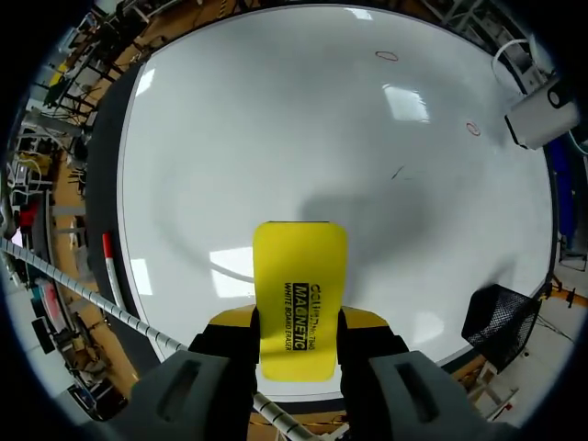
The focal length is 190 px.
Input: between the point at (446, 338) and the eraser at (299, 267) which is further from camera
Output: Farther: the point at (446, 338)
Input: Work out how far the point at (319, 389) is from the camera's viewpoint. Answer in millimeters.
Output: 178 mm or so.
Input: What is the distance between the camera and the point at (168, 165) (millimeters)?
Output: That's 174 mm.
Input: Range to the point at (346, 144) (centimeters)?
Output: Looks like 16.4 cm.
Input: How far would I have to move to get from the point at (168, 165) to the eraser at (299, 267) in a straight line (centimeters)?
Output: About 19.0 cm apart.
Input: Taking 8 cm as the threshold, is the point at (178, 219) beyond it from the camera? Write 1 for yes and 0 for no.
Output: 1
